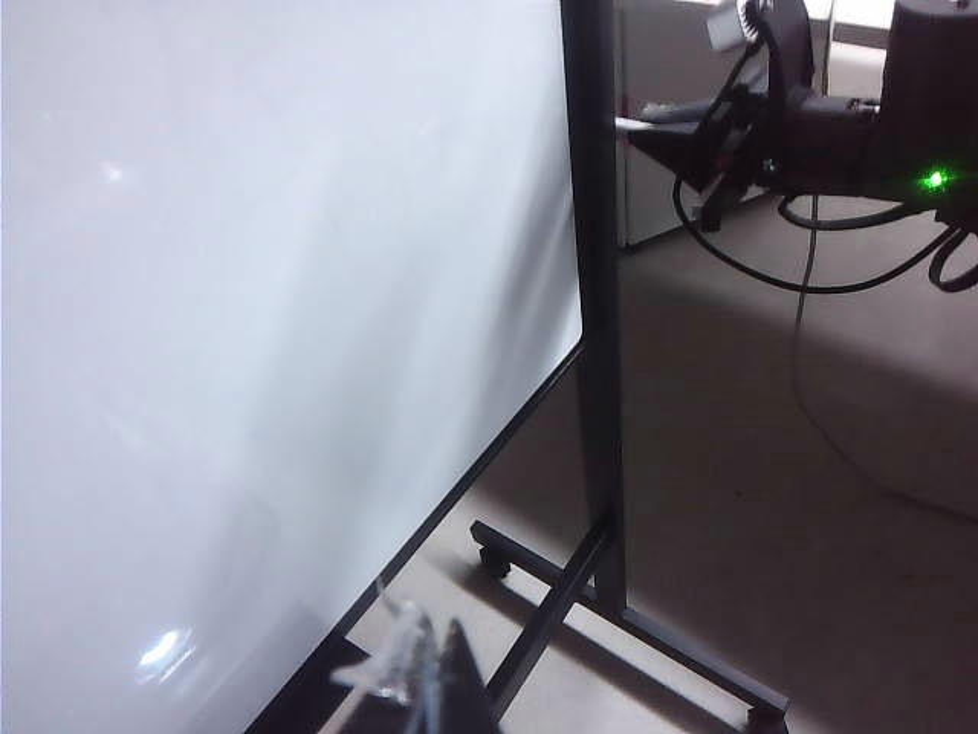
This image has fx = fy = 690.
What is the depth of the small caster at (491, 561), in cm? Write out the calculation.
True span ≈ 6.2 cm
Opposite edges: (480, 550), (506, 576)
Span in pixels = √((506 - 480)² + (576 - 550)²) = 37 px
Depth = focal length · true span / span in pixels = 690 · 6.2 / 37 = 115.6 cm
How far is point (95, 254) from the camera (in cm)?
24.7
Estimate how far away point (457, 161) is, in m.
0.39
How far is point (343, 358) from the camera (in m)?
0.37
